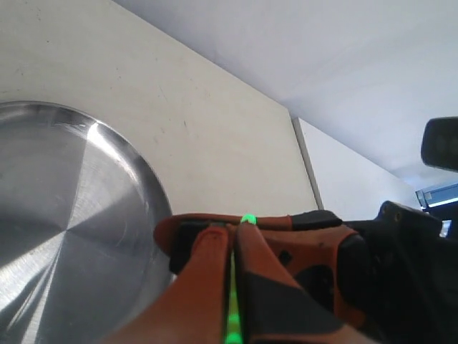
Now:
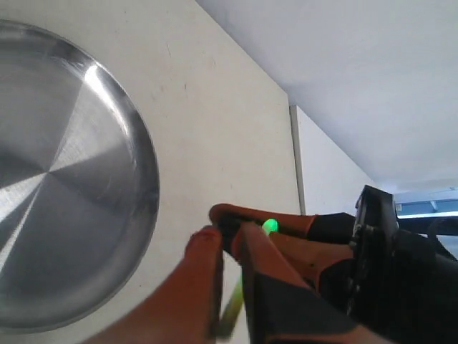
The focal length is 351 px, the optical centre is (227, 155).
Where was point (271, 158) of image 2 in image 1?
[282, 173]
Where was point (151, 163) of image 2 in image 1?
[162, 203]
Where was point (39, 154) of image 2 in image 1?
[56, 215]
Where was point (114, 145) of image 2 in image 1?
[124, 193]
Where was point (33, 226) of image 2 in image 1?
[60, 283]
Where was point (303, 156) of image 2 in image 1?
[314, 165]
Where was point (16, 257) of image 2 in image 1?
[49, 315]
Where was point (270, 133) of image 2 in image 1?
[276, 150]
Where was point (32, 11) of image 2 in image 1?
[31, 87]
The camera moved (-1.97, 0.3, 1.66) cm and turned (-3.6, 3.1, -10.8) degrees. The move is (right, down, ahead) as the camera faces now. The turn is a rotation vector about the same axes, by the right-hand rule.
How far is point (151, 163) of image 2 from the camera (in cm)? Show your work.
Same point in image 1: (162, 203)
Lens distortion: small
Corrected for the turn = (162, 203) rotated by (3.6, -3.1, 10.8) degrees = (137, 166)
Parallax in x = 137 - 151 = -14 px
Pixels from centre = 137 - 227 = -90 px
Depth = (focal length * move right - pixels from centre * move ahead) / parallax = (351 * (-1.97) - (-90) * 1.66) / (-14) = (-691.47 - (-149.4)) / (-14) = -542.07 / (-14) = 38.7 cm
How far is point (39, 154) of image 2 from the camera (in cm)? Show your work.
Same point in image 1: (56, 215)
Lens distortion: small
Corrected for the turn = (56, 215) rotated by (3.6, -3.1, 10.8) degrees = (27, 159)
Parallax in x = 27 - 39 = -12 px
Pixels from centre = 27 - 227 = -200 px
Depth = (focal length * move right - pixels from centre * move ahead) / parallax = (351 * (-1.97) - (-200) * 1.66) / (-12) = (-691.47 - (-332)) / (-12) = -359.47 / (-12) = 30.0 cm
